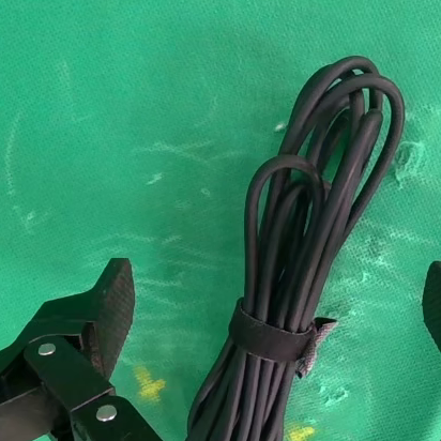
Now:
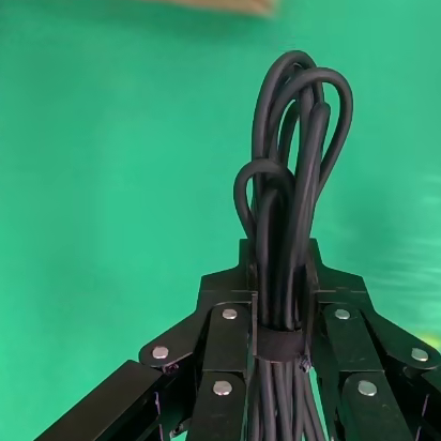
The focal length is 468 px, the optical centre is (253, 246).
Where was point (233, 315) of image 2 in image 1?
on the gripper
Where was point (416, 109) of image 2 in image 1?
[156, 50]
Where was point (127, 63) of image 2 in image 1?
out of view
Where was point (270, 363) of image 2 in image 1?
moved
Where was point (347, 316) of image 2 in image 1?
on the gripper
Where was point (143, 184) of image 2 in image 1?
out of view
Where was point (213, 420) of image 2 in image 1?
on the gripper
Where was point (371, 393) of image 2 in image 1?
on the gripper
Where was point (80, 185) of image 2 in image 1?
out of view
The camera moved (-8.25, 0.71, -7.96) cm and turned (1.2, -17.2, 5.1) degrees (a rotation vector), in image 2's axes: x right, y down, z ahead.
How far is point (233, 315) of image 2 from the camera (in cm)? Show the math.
Match in image 1: it moves with the camera, so can't triangulate
Depth ≈ 12.2 cm
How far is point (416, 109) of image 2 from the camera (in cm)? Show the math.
Match in image 1: (156, 50)
Lens distortion: small
With the camera's turn undone = (156, 50) rotated by (-1.2, 17.2, -5.1) degrees = (282, 68)
Shift in x = 282 - 416 = -134 px
Pixels from centre = 282 - 253 = 29 px
Depth = (focal length × move right - pixels from centre × move ahead) / shift = (468 × (-8.25) - 29 × (-7.96)) / (-134) = (-3861 - (-230.84)) / (-134) = -3630.16 / (-134) = 27.1 cm
